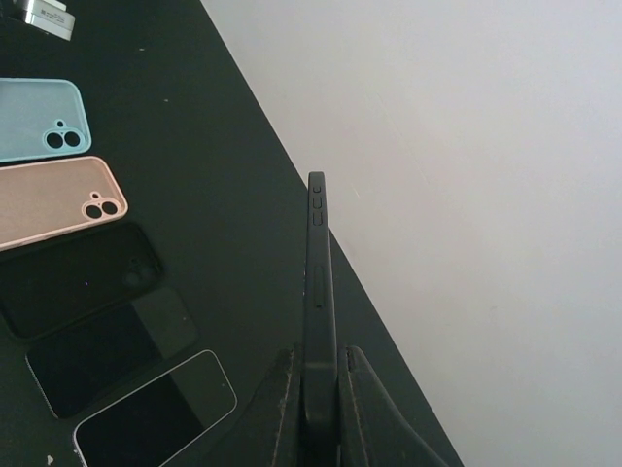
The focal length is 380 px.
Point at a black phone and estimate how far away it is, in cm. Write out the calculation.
Location: (83, 362)
Edge pixels: (97, 316), (129, 380)
Span in the image = √((129 - 97)² + (380 - 316)²) = 72 px
True span ≈ 6.7 cm
Depth = focal length × true span / span in the image = 380 × 6.7 / 72 = 35.4 cm
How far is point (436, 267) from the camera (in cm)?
56.8
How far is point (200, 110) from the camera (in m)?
0.57
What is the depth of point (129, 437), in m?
0.34
